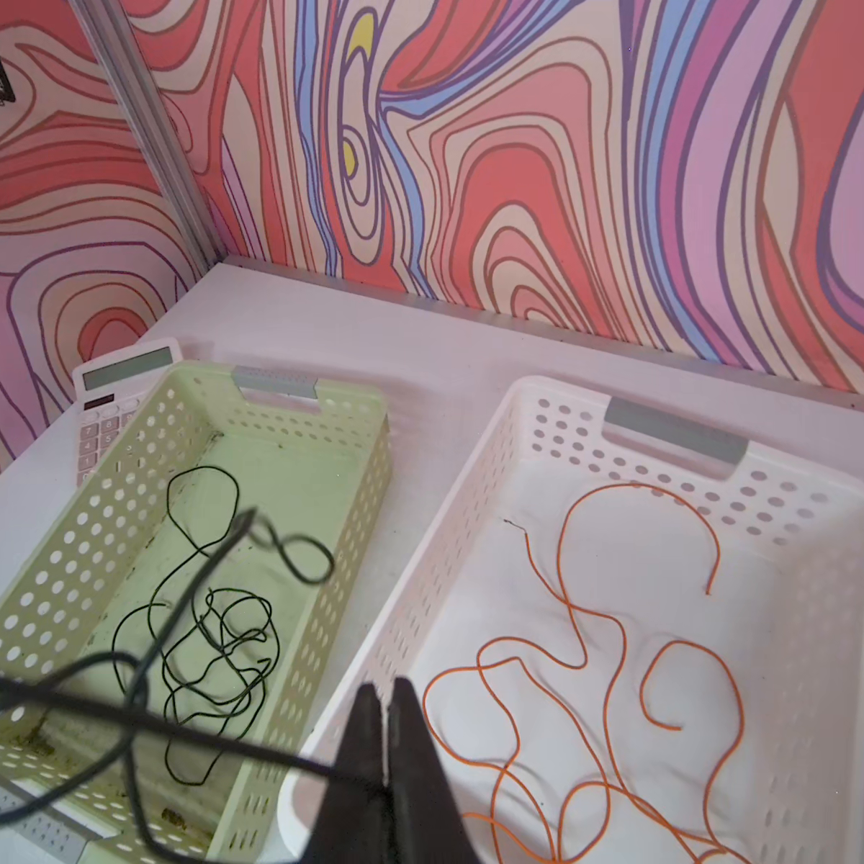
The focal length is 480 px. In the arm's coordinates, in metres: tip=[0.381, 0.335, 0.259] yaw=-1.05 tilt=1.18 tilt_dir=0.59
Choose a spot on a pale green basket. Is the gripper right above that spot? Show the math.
Pale green basket: at (307, 460)
Going straight down, the gripper lands at: (446, 811)
Gap right in the image ≈ -0.103 m
Gap up in the image ≈ 0.246 m
Image right, in the arm's axes = (cos(yaw), sin(yaw)) = (cos(-1.05), sin(-1.05)) = (0.498, -0.867)
Image up, in the arm's axes = (-sin(yaw), cos(yaw)) = (0.867, 0.498)
Move = gap right × image right + gap up × image up = -0.103 × (0.498, -0.867) + 0.246 × (0.867, 0.498) = (0.162, 0.212) m
Goal = tip + move = (0.381, 0.335) + (0.162, 0.212) = (0.543, 0.547) m
Length of the move = √(0.162² + 0.212²) = 0.267 m
Lined up (within 0.02 m)? 0.267 ≥ 0.02, so no
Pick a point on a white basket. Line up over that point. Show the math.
White basket: at (787, 613)
Going straight down, the gripper lands at: (446, 811)
Gap right in the image ≈ 0.216 m
Gap up in the image ≈ 0.085 m
Image right, in the arm's axes = (cos(yaw), sin(yaw)) = (cos(-1.05), sin(-1.05)) = (0.498, -0.867)
Image up, in the arm's axes = (-sin(yaw), cos(yaw)) = (0.867, 0.498)
Move = gap right × image right + gap up × image up = 0.216 × (0.498, -0.867) + 0.085 × (0.867, 0.498) = (0.181, -0.145) m
Goal = tip + move = (0.381, 0.335) + (0.181, -0.145) = (0.562, 0.190) m
Length of the move = √(0.181² + (-0.145)²) = 0.232 m
Lined up before the move (within 0.02 m)? 0.232 ≥ 0.02, so no
